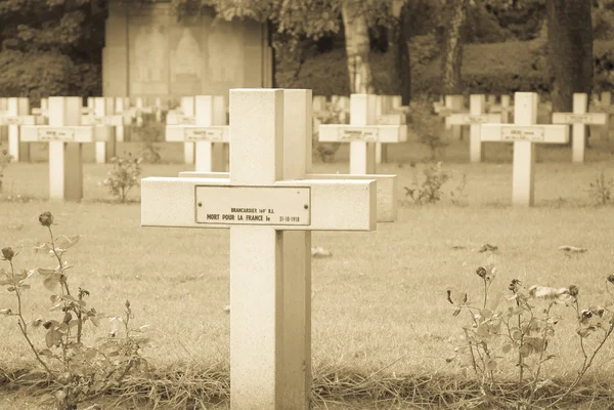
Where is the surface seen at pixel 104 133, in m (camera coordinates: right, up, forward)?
(-1.96, 0.69, 12.94)

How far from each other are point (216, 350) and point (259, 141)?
4.55 ft

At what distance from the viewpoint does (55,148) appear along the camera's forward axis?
1280 cm

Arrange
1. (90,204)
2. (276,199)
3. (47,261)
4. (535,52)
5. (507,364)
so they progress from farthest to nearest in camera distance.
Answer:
(535,52) → (90,204) → (47,261) → (507,364) → (276,199)

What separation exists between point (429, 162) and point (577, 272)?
10.7 meters

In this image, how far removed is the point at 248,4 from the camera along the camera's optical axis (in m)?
21.8

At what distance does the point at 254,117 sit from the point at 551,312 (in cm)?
276

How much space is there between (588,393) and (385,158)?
15088 mm

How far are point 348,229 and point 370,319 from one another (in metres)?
2.18

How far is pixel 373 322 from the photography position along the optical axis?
635 cm

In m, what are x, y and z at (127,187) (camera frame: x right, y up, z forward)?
(-1.96, 0.20, 14.55)

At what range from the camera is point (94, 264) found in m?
8.46

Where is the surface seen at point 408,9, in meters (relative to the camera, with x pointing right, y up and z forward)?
(2.12, 4.06, 27.72)

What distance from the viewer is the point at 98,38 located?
4056cm

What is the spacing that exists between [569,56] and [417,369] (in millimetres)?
16841

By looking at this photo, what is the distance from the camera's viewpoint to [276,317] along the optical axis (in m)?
4.41

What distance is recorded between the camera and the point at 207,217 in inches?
175

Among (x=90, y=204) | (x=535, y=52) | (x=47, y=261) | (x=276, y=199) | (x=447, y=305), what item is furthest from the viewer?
(x=535, y=52)

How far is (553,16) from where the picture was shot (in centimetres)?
2162

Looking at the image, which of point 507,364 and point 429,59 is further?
point 429,59

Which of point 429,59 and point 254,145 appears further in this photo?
point 429,59

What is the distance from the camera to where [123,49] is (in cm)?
4081

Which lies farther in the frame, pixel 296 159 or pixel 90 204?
pixel 90 204
